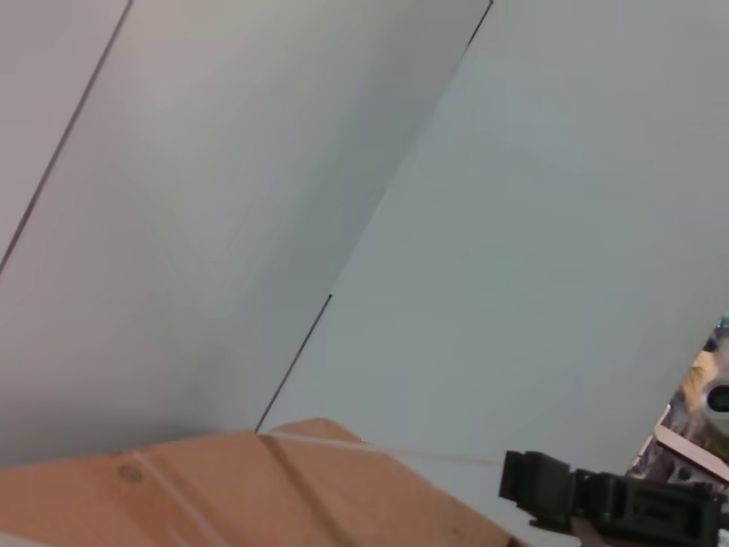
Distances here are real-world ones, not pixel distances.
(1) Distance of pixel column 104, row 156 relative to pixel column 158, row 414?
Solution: Around 31.1 cm.
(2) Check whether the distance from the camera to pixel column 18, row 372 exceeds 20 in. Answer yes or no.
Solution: Yes.
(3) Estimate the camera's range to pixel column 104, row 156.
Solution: Close to 61.7 cm.
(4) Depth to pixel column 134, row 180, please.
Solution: Estimated at 64.5 cm.
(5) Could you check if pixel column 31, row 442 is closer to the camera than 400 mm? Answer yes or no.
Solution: No.
